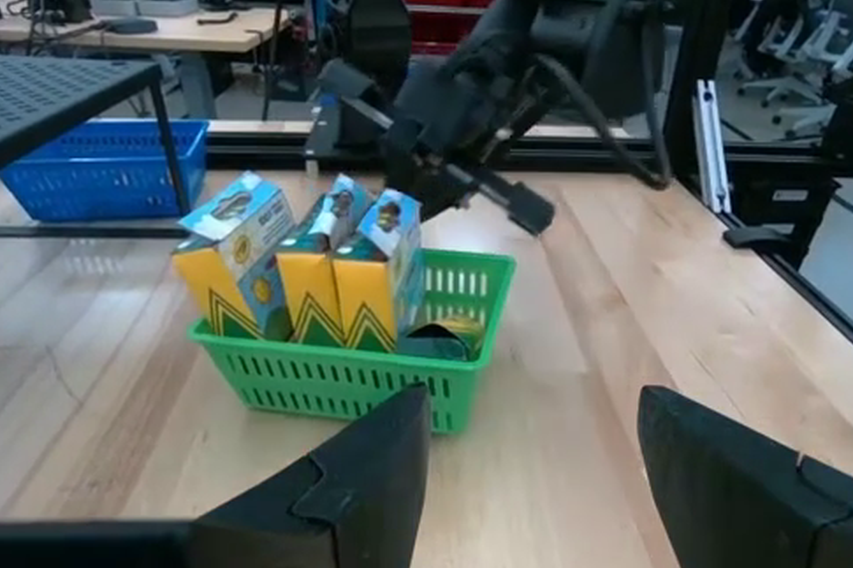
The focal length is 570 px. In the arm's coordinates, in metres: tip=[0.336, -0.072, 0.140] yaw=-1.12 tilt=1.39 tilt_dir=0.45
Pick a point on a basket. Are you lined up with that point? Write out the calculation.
Basket: pixel (359, 363)
Where the gripper would land if lowered vertically: below the picture
Offset right in the picture ≈ -0.070 m
Offset up in the picture ≈ 0.140 m
Picture right, in the arm's axes = (cos(yaw), sin(yaw)) = (cos(-1.12), sin(-1.12)) = (0.436, -0.900)
Picture up, in the arm's axes = (-sin(yaw), cos(yaw)) = (0.900, 0.436)
Move = offset right * picture right + offset up * picture up = -0.070 * (0.436, -0.900) + 0.140 * (0.900, 0.436) = (0.095, 0.124) m
Target = tip + move = (0.336, -0.072) + (0.095, 0.124) = (0.431, 0.052) m
Distance to move = sqrt(0.095^2 + 0.124^2) = 0.156 m
Lined up (within 0.02 m)? 0.156 >= 0.02, so no
